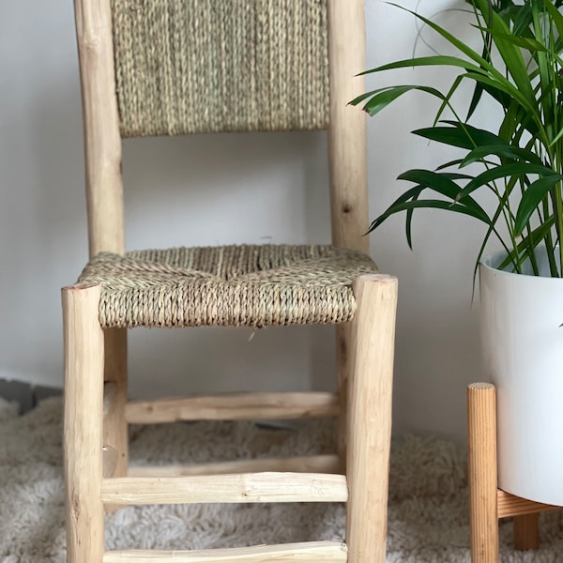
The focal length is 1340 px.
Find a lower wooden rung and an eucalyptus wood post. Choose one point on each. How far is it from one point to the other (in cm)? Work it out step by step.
Lower wooden rung: at (225, 489), depth ≈ 170.8 cm
Eucalyptus wood post: at (372, 418), depth ≈ 169.6 cm
Difference in the image plane ≈ 20.8 cm
Depth difference = 170.8 − 169.6 = 1.2 cm
Distance = √(difference in the image plane² + depth difference²) = √(20.8² + 1.2²) = 20.8 cm
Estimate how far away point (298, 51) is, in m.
1.934
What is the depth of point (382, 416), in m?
1.699
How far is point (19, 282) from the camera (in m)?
2.501
